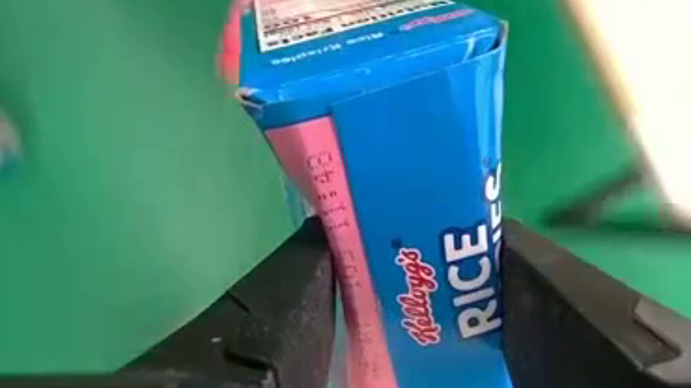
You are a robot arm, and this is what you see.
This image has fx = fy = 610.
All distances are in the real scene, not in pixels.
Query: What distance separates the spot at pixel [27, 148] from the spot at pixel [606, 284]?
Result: 0.355 meters
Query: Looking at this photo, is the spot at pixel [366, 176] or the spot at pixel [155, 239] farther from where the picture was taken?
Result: The spot at pixel [155, 239]
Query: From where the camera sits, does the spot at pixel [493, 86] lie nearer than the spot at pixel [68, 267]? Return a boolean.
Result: True
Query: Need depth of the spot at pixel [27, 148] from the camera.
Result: 0.356 meters
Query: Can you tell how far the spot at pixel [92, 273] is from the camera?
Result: 0.355 meters
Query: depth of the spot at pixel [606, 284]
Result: 0.078 meters
